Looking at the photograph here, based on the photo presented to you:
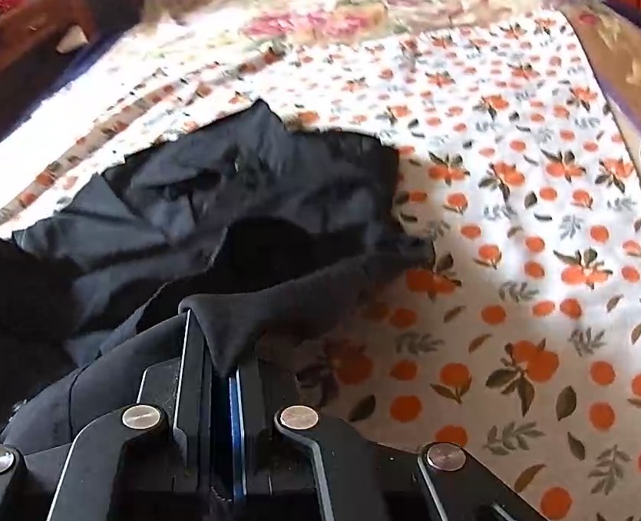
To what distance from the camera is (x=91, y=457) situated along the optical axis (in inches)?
2.62

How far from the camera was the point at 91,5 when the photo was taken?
49.90 inches

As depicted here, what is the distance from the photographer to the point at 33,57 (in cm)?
154.0

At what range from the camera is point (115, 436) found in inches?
2.86

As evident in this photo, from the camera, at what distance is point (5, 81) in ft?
4.650

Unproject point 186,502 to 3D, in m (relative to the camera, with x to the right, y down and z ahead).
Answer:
(-0.019, 0.040, 0.070)

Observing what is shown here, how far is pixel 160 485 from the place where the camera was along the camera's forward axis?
0.069 meters

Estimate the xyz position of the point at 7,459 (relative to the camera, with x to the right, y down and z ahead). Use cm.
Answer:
(-4.8, 3.5, 6.2)

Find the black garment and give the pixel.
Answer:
(220, 209)

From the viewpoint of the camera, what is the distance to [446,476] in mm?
73

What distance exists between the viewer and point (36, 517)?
0.061m
